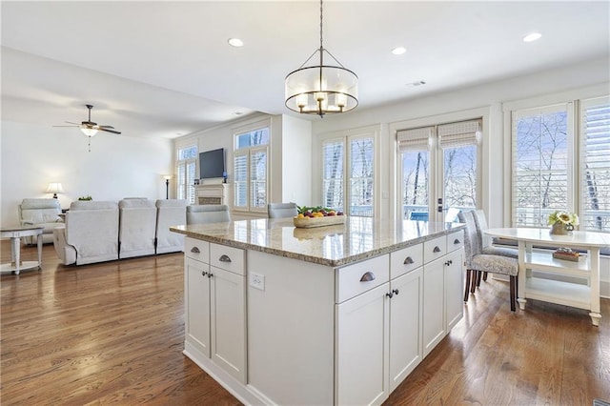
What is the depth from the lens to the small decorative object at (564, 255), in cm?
297.5
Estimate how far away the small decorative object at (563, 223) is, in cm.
301.0
